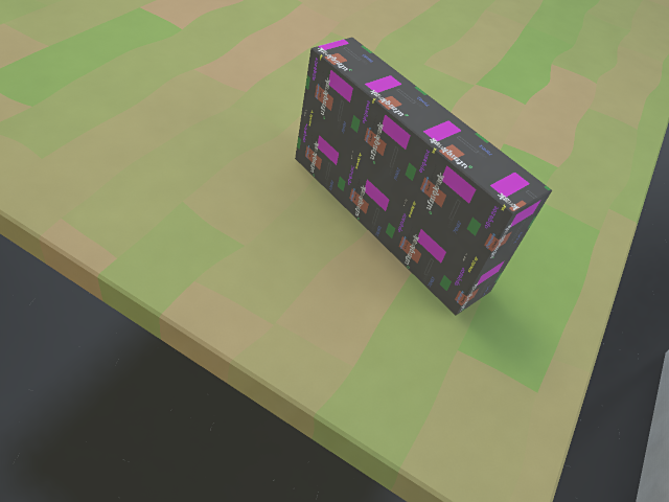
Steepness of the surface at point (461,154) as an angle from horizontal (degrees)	0 deg
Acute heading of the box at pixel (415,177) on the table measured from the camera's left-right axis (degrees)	51 deg
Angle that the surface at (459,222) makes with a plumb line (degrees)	0 deg
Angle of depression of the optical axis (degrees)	48 deg
